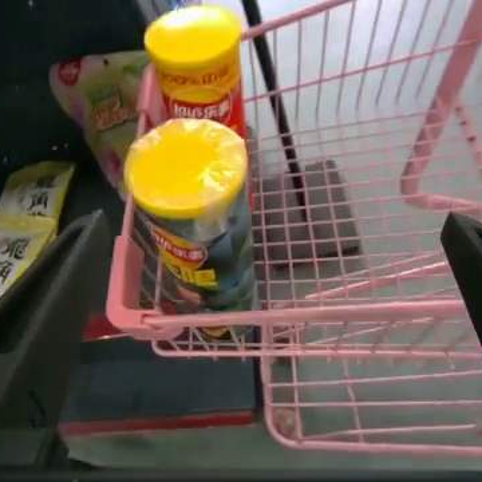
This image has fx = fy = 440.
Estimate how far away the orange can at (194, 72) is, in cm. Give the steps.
Physical size ~ 6.1 cm
Edge pixels: (157, 74), (240, 71)
Apparent size = sqrt((240 - 157)**2 + (74 - 71)**2) = 83 px
Distance from the camera = focal length * physical size / apparent size = 440 * 6.1 / 83 = 32.3 cm
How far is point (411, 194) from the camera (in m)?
0.70
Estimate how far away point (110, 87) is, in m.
0.56
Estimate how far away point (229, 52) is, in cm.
30.7
